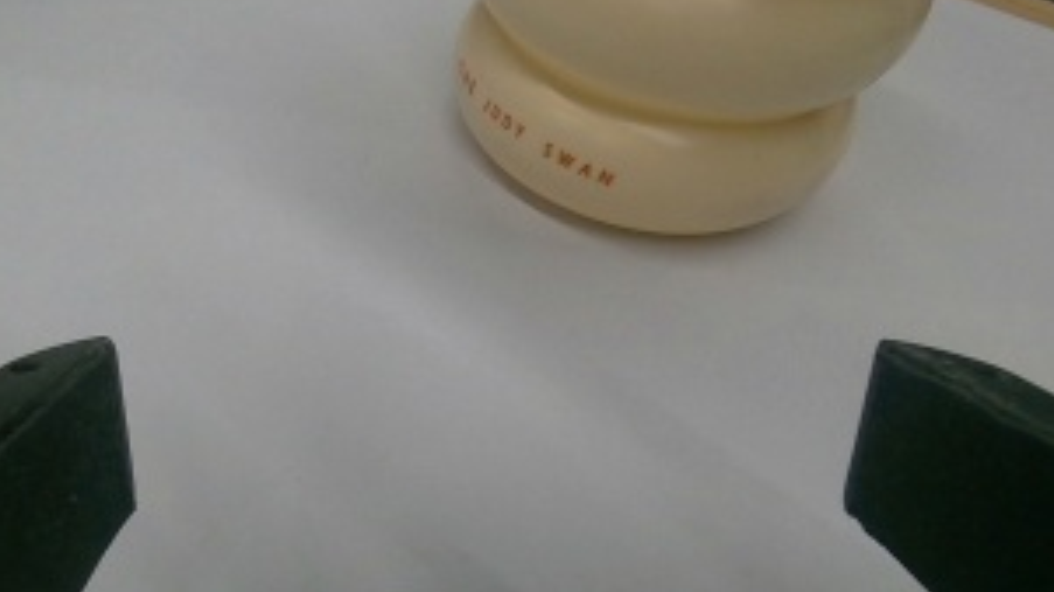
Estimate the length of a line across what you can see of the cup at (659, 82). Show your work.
Real size ≈ 9.0 cm
Edges: (460, 82), (873, 82)
Size in the image = 873 − 460 = 413 px
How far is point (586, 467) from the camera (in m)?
0.145
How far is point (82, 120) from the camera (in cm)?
19.6
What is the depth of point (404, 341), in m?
0.161
